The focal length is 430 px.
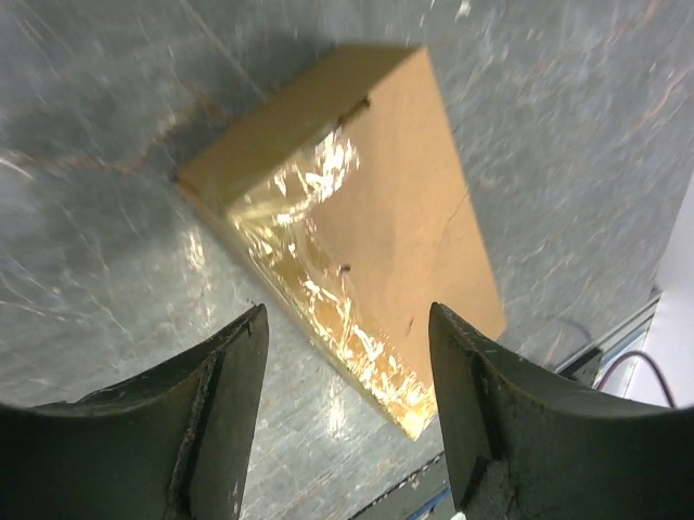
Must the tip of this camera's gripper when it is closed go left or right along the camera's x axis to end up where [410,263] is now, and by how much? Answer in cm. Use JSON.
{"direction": "right", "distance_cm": 2.7}

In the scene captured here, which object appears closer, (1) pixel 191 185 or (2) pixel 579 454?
(2) pixel 579 454

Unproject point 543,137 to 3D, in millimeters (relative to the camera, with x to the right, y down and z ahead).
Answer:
(139, -91, 308)

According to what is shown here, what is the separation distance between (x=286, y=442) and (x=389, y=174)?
7.04 inches

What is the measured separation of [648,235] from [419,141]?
1.683 feet

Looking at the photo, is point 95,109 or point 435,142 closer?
point 95,109

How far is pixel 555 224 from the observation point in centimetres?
36.9

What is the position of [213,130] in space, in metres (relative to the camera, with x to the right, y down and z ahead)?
(-0.055, -0.051, 0.165)

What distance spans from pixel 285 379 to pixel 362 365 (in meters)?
0.064

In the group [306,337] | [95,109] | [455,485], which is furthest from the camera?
[306,337]

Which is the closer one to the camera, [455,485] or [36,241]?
[455,485]

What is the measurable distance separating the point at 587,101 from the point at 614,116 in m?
0.058

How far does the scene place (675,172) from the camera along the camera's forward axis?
0.514 metres

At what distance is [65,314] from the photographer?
0.510 ft

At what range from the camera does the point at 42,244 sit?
0.143 metres

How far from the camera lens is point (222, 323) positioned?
0.651ft

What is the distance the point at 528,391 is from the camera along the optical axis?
74 millimetres

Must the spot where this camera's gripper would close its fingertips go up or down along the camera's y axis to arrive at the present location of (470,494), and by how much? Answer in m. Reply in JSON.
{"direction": "down", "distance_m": 0.035}

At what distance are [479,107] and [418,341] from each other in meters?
0.146

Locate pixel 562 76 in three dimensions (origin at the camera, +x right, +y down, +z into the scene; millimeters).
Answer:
(147, -130, 296)

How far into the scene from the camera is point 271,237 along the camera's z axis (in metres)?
0.136

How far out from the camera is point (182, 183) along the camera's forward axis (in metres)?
0.156

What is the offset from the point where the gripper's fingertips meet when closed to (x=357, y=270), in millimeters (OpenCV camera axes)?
(4, -16, 18)

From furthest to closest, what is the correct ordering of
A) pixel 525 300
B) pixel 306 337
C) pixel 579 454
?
pixel 525 300, pixel 306 337, pixel 579 454

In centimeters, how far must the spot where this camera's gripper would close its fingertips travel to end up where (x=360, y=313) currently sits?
2.9

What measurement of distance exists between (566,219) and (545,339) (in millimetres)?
140

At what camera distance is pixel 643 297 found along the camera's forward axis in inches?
24.51
